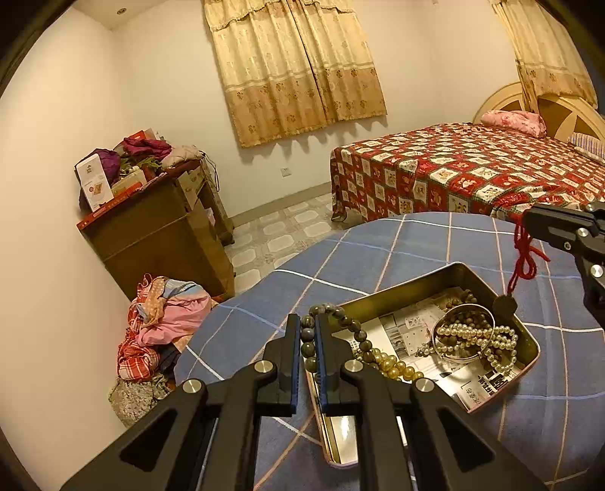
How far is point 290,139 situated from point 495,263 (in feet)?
6.93

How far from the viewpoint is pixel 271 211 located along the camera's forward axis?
2279 millimetres

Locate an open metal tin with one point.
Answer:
(528,342)

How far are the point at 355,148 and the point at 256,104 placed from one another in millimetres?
1171

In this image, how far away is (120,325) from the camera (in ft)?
2.88

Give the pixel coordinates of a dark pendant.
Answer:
(505,304)

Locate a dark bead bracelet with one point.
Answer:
(350, 321)

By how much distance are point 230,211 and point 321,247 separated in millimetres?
2000

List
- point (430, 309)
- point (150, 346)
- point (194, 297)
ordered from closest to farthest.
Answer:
point (430, 309)
point (150, 346)
point (194, 297)

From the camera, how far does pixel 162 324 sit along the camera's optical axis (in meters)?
0.86

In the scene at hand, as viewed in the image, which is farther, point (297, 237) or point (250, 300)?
point (297, 237)

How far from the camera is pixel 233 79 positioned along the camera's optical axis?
1.50 m

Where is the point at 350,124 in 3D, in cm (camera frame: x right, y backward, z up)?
(46.4, -203.9, 137.6)

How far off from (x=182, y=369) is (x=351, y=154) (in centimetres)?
116.3

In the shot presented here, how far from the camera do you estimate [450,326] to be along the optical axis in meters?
0.20

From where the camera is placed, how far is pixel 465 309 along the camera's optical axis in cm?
19.6

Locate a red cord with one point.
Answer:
(524, 257)

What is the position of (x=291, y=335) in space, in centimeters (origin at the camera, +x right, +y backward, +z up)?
(-0.6, -9.6, -3.2)

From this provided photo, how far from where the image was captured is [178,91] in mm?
1425

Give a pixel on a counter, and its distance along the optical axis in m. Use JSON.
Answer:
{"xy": [378, 249], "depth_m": 0.353}

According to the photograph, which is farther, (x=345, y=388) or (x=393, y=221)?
(x=393, y=221)

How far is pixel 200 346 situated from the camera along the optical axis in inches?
11.70
